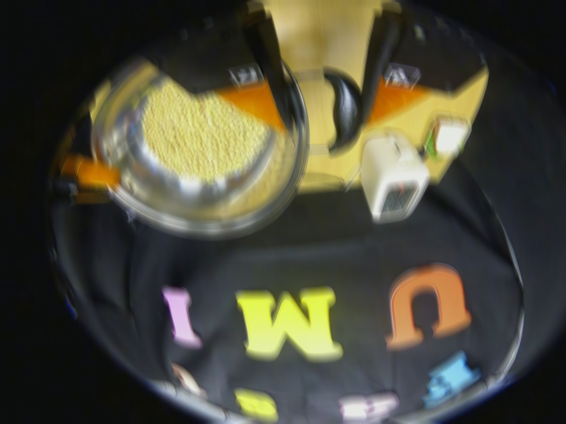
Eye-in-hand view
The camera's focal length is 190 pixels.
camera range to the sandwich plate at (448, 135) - 30cm.
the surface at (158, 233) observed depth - 81cm.
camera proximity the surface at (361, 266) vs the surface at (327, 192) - The surface at (361, 266).
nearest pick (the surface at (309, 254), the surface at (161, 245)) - The surface at (309, 254).
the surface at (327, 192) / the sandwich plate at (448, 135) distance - 49cm.
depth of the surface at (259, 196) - 20cm.
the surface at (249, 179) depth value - 22cm.
